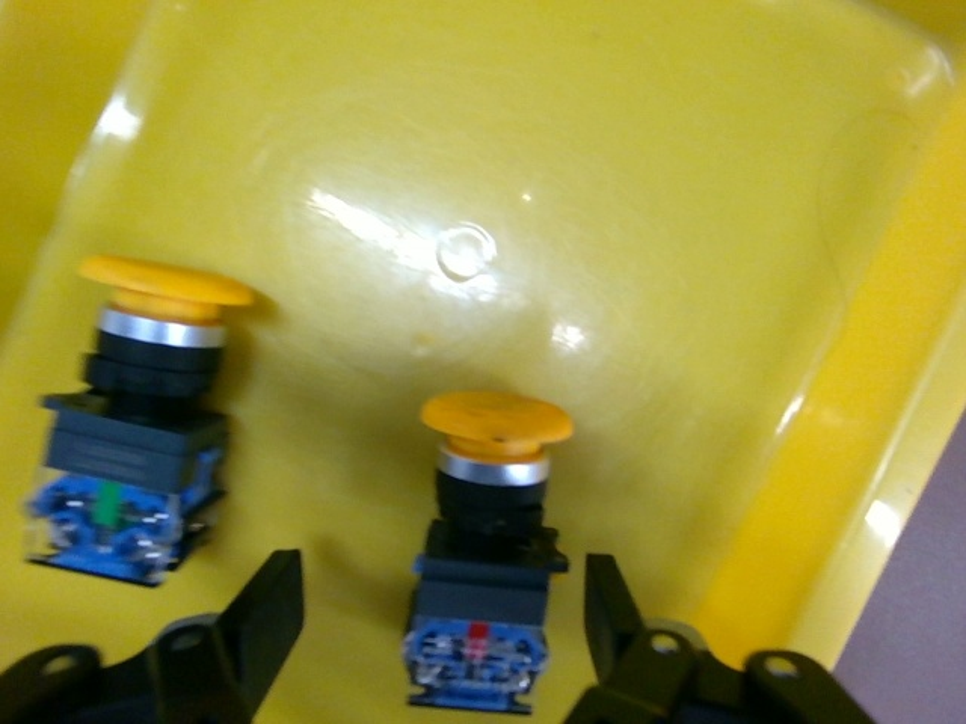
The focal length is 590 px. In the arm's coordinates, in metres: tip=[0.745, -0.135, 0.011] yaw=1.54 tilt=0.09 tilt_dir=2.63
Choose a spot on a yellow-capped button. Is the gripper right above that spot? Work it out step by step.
Yellow-capped button: at (480, 566)
Spot straight below the gripper: (448, 576)
Offset right in the picture ≈ 0.009 m
Offset up in the picture ≈ 0.011 m
Picture right, in the arm's axes = (cos(yaw), sin(yaw)) = (cos(1.54), sin(1.54)) = (0.031, 1.000)
Picture up, in the arm's axes = (-sin(yaw), cos(yaw)) = (-1.000, 0.031)
Move = offset right × picture right + offset up × picture up = 0.009 × (0.031, 1.000) + 0.011 × (-1.000, 0.031) = (-0.011, 0.009) m
Goal = tip + move = (0.745, -0.135) + (-0.011, 0.009) = (0.734, -0.126) m
Distance to move = √((-0.011)² + 0.009²) = 0.014 m
Lined up (within 0.02 m)? 0.014 < 0.02, so yes
